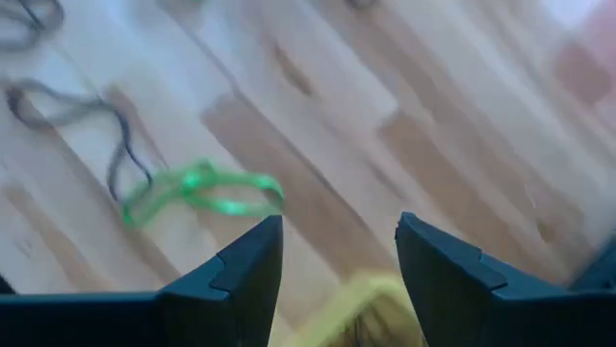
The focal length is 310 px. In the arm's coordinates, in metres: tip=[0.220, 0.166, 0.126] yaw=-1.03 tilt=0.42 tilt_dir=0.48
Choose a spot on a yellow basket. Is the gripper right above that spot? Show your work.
Yellow basket: at (369, 316)
Where the gripper would land: (322, 207)
Gap right in the picture ≈ 0.036 m
Gap up in the picture ≈ -0.085 m
Picture right, in the arm's axes = (cos(yaw), sin(yaw)) = (cos(-1.03), sin(-1.03)) = (0.515, -0.857)
Picture up, in the arm's axes = (-sin(yaw), cos(yaw)) = (0.857, 0.515)
Move = gap right × picture right + gap up × picture up = 0.036 × (0.515, -0.857) + (-0.085) × (0.857, 0.515) = (-0.054, -0.075) m
Target = tip + move = (0.220, 0.166) + (-0.054, -0.075) = (0.166, 0.091) m
Length of the move = √((-0.054)² + (-0.075)²) = 0.092 m
Lined up (within 0.02 m)? 0.092 ≥ 0.02, so no
